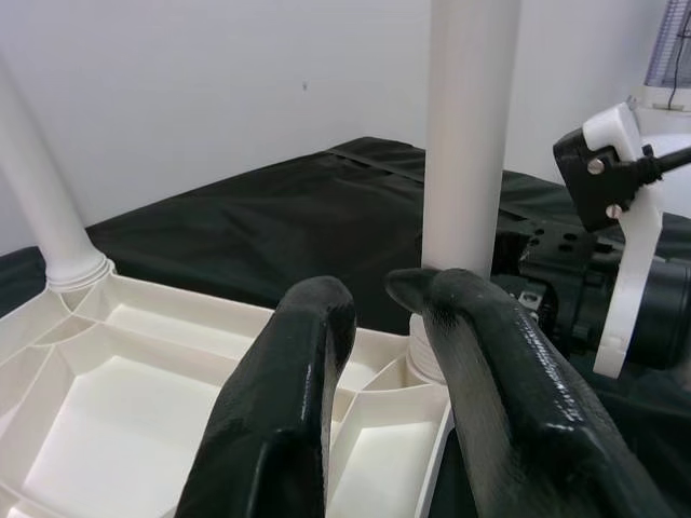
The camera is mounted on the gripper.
[request] Estimate depth: the point at (358, 100). Report lengths in millimetres.
[reply] Around 781 mm.
[request] Can you estimate how far the point at (95, 368) is from the point at (71, 365)? Report lengths in millimetres.
[reply] Around 16 mm.
[request] The point at (571, 165) is how far from the camera? Report lengths in millimetres.
[reply] Around 186 mm.
[request] Depth reading at the point at (95, 368)? Report lengths in millimetres.
[reply] Around 331 mm.
[request] Range to the point at (229, 303)? Report lengths in millimetres.
[reply] Around 371 mm.
